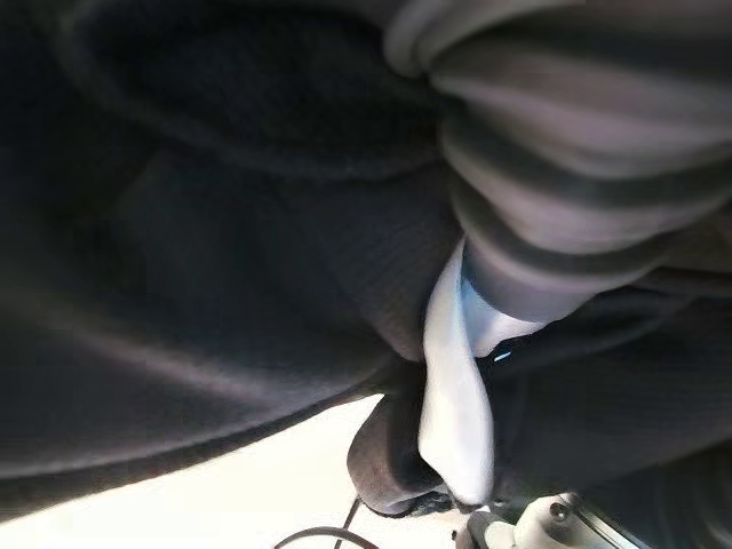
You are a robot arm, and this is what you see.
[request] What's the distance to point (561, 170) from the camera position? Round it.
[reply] about 5 centimetres
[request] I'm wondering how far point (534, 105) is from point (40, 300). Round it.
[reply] about 10 centimetres
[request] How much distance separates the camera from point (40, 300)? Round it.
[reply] about 7 centimetres
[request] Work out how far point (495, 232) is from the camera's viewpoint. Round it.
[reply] about 7 centimetres
